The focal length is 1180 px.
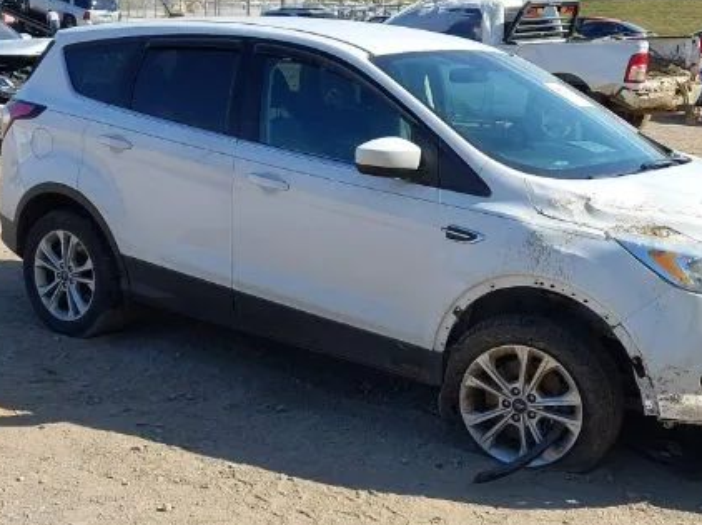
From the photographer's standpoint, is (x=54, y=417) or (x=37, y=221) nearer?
(x=54, y=417)

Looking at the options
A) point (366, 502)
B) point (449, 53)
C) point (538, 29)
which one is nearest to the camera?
point (366, 502)

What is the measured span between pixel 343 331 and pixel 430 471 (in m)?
0.79

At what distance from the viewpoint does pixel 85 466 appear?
4961mm

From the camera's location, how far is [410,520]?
4.52 m

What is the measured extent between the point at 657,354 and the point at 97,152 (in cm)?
323

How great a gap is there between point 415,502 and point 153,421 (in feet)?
4.72

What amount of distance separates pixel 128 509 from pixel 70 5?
37.2 m

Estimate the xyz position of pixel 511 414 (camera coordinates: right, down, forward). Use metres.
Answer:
(0.68, 0.64, 4.95)

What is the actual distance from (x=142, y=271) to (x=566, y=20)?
12859mm

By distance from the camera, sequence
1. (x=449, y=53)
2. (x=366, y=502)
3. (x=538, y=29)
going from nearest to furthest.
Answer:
(x=366, y=502) → (x=449, y=53) → (x=538, y=29)

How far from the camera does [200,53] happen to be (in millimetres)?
6078

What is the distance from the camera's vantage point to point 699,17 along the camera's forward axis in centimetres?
5255

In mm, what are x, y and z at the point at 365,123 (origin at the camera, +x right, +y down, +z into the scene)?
(64, -633, 5370)

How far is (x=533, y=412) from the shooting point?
4.91m

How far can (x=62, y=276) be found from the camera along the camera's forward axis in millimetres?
6644

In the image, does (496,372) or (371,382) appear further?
(371,382)

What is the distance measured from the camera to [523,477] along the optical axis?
489 cm

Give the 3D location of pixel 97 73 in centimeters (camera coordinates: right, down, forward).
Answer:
(-141, -105, 651)

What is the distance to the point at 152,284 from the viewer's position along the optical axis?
243 inches

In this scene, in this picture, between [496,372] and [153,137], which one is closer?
[496,372]

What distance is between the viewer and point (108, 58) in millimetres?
6485

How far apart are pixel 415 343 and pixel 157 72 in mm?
2179
